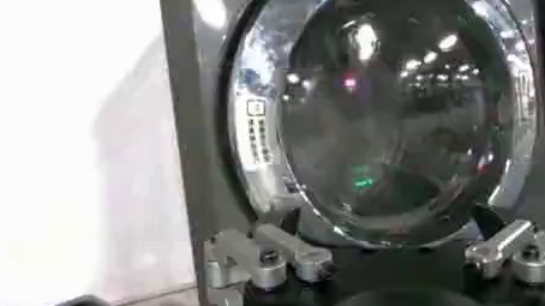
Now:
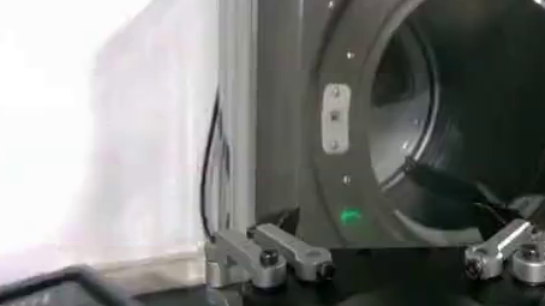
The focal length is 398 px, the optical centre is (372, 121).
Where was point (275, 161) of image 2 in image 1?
[197, 174]
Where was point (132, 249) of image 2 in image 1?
[149, 282]
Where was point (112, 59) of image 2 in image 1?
[110, 117]
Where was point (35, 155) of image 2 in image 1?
[55, 208]
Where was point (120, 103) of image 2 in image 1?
[122, 154]
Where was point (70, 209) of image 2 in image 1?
[90, 252]
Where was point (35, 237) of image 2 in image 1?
[63, 280]
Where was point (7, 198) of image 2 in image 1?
[37, 249]
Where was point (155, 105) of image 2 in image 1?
[153, 151]
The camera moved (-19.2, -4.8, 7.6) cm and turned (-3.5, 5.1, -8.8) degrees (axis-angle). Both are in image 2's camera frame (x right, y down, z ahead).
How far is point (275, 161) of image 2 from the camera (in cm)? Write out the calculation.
In image 1: (197, 174)
Lens distortion: small
With the camera's turn undone = (197, 174) rotated by (3.5, -5.1, 8.8) degrees = (149, 120)
Disparity in x = 149 - 275 = -126 px
Pixels from centre = 149 - 372 = -223 px
Depth = (focal length * move right - pixels from centre * move ahead) / disparity = (398 * (-19.2) - (-223) * 7.6) / (-126) = (-7641.6 - (-1694.8)) / (-126) = -5946.8 / (-126) = 47.2 cm
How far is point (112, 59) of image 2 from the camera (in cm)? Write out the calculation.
In image 1: (110, 117)
Lens distortion: small
With the camera's turn undone = (110, 117) rotated by (3.5, -5.1, 8.8) degrees = (60, 46)
Disparity in x = 60 - 112 = -52 px
Pixels from centre = 60 - 372 = -312 px
Depth = (focal length * move right - pixels from centre * move ahead) / disparity = (398 * (-19.2) - (-312) * 7.6) / (-52) = (-7641.6 - (-2371.2)) / (-52) = -5270.4 / (-52) = 101.4 cm
